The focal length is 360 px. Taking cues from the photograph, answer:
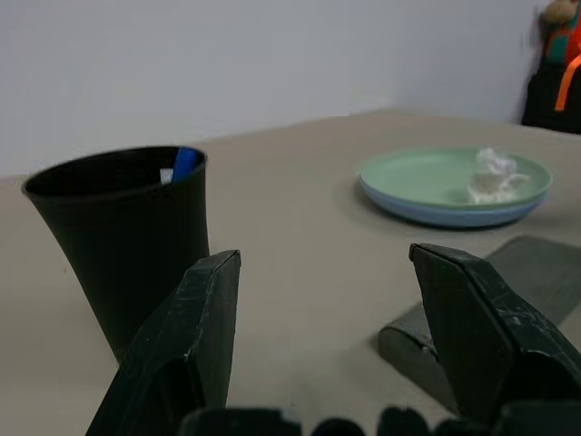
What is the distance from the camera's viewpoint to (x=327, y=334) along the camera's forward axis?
212 mm

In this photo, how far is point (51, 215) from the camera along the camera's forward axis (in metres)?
0.148

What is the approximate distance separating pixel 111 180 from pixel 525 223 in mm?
337

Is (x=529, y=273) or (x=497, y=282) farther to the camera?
(x=529, y=273)

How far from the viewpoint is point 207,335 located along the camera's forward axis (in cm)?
6.6

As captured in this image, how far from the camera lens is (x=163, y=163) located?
0.678 feet

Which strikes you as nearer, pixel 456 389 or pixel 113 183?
pixel 456 389

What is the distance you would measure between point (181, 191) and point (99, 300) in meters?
0.068

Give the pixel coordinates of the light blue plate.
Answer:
(436,213)

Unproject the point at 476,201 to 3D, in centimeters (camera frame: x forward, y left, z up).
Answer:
(34.8, -18.1, 2.0)

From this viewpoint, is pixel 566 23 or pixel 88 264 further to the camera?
pixel 566 23

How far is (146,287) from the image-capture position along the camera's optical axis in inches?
6.59

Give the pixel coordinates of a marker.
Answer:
(185, 164)

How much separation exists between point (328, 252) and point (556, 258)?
0.158 metres

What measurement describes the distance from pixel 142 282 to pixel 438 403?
15.1 cm

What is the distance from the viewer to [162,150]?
206mm

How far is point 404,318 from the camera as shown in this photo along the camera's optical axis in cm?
19.2

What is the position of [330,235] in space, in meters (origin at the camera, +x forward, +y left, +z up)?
(0.317, -0.036, -0.012)

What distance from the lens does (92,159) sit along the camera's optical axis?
19.9 centimetres
